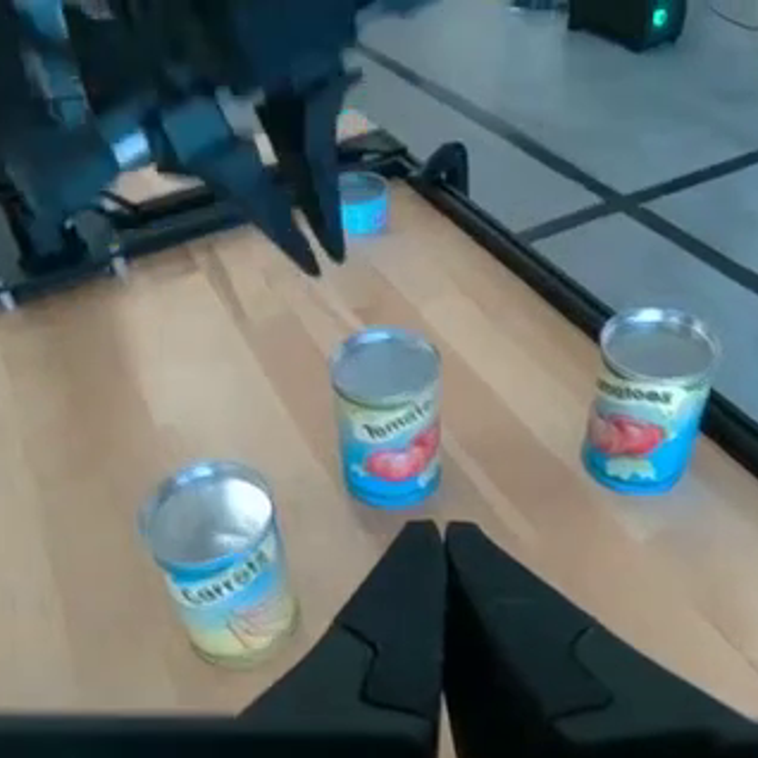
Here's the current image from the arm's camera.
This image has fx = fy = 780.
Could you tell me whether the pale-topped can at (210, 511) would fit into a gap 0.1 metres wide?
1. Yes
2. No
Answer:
1.
